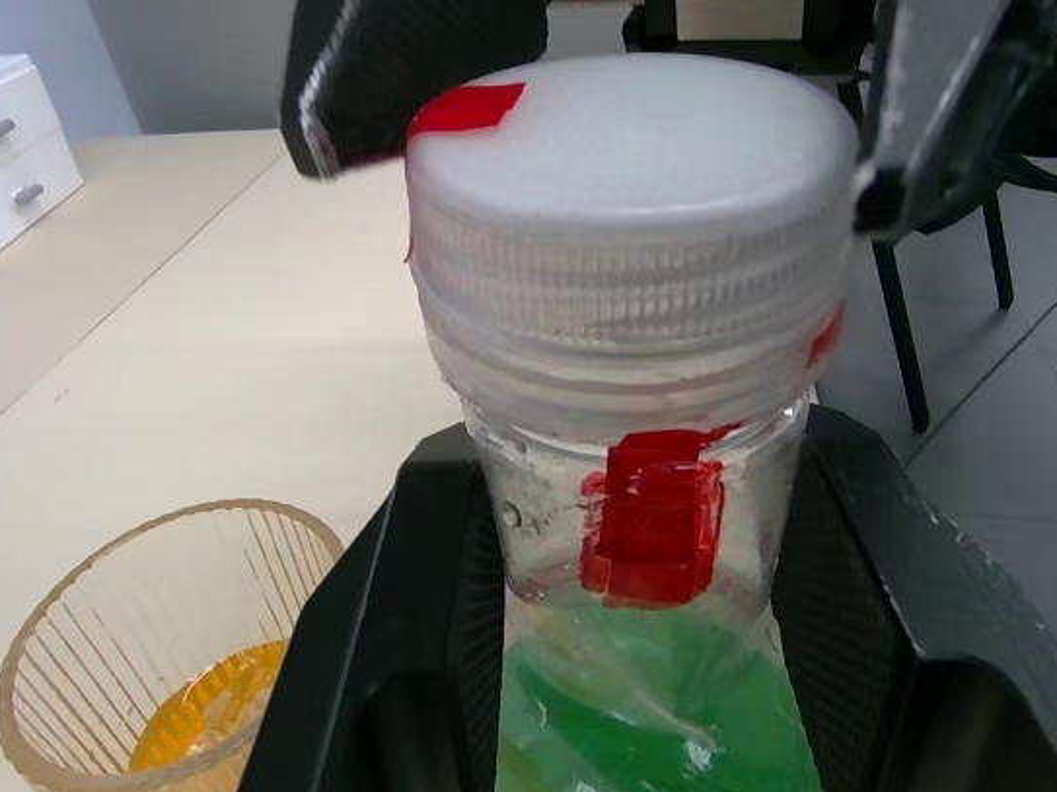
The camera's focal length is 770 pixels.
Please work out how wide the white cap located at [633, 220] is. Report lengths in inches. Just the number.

1.3

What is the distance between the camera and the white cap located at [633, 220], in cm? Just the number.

5.0

